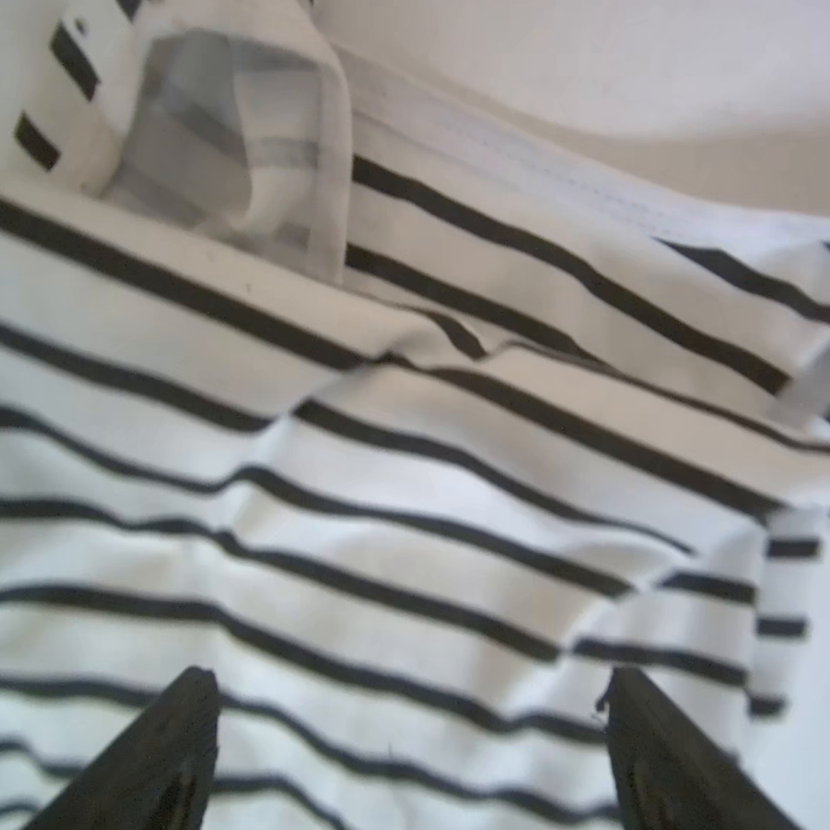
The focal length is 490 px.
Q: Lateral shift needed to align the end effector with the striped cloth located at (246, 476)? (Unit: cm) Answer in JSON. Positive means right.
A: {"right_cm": -3}
